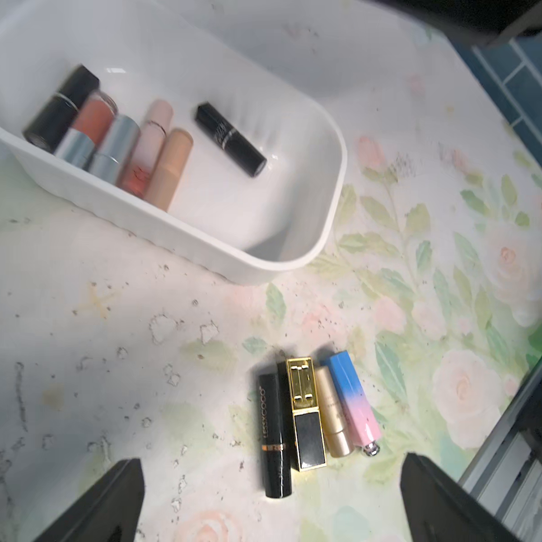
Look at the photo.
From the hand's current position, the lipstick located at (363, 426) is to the right.
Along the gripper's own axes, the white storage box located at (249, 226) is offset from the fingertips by 2.0cm left, 1.2cm up and 20.5cm forward.
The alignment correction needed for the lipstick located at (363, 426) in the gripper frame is 7.3cm right and 10.9cm down.
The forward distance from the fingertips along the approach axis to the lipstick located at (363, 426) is 10.5cm.
